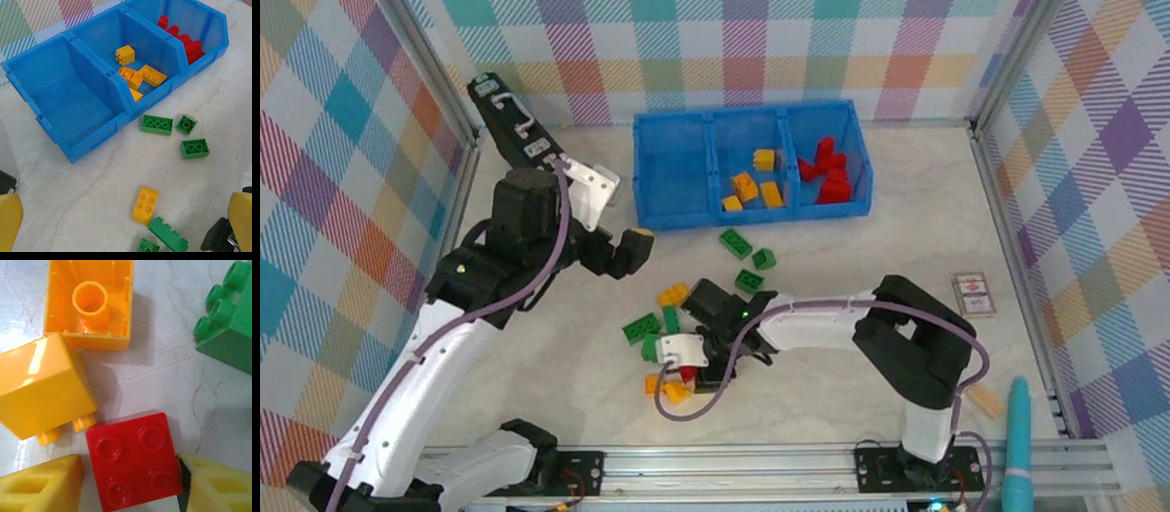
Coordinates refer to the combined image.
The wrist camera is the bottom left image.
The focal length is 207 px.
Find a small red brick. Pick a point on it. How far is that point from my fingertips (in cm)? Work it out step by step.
Where the fingertips would meet: at (129, 464), depth ≈ 9.3 cm
Small red brick: at (134, 462), depth ≈ 7.7 cm
Forward = object depth − fingertip depth = 7.7 − 9.3 = -1.6 cm
Right of the fingertips ≈ 0.1 cm
Down from the fingertips ≈ -0.7 cm
Distance = √(forward² + right² + down²) = √((-1.6)² + 0.1² + (-0.7)²) = 1.7 cm
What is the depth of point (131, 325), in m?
0.098
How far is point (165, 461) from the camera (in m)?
0.078
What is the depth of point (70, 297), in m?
0.093
